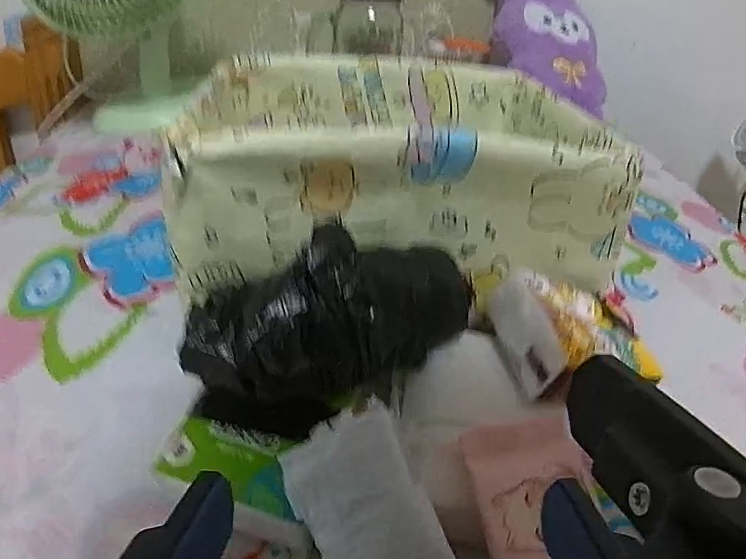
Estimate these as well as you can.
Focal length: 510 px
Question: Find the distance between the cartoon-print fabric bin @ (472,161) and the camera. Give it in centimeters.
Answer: 17.3 cm

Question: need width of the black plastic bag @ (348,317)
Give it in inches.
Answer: 1.8 in

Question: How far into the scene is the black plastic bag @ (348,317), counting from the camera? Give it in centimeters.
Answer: 15.8 cm

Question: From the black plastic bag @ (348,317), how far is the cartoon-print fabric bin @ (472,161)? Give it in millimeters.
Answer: 73 mm

